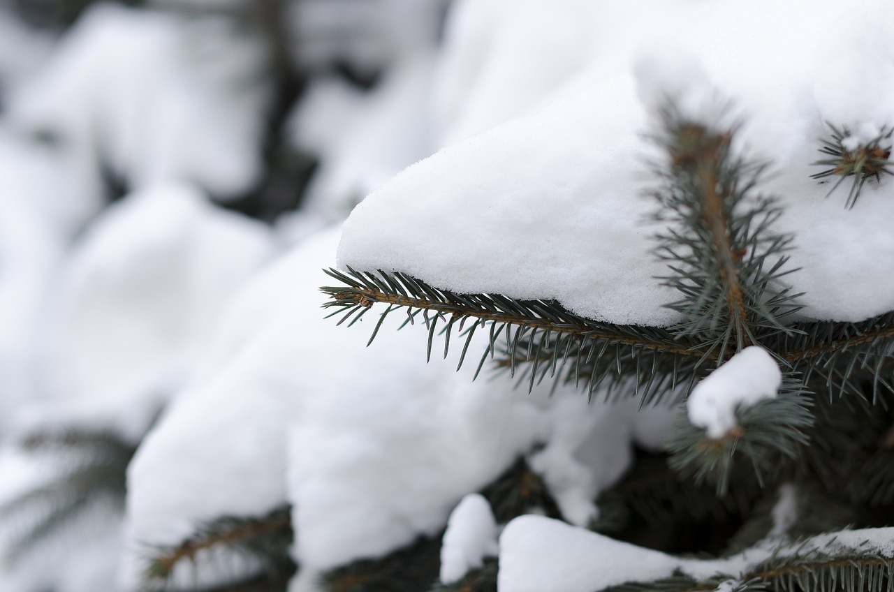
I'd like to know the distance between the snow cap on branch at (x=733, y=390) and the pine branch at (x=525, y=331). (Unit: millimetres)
Around 90 millimetres.
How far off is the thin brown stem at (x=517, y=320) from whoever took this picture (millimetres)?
Around 305 millimetres.
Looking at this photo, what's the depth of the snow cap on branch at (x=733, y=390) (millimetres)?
Around 243 millimetres.
